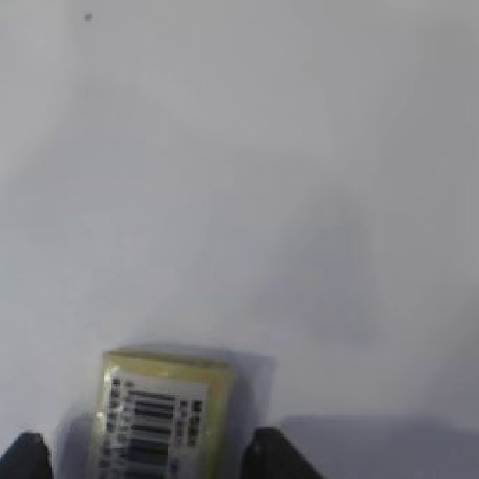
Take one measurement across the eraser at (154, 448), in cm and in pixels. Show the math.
True span ≈ 2.1 cm
Endpoints: (91, 438), (219, 459)
Span in pixels = sqrt((219 - 91)^2 + (459 - 438)^2) = 130 px
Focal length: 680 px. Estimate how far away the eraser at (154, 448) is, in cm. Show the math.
Depth = focal length * true span / span in pixels = 680 * 2.1 / 130 = 11.0 cm
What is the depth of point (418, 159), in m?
0.116
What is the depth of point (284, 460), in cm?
10.3
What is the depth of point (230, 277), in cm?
12.1
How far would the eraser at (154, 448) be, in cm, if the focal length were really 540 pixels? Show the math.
Depth = focal length * true span / span in pixels = 540 * 2.1 / 130 = 8.7 cm
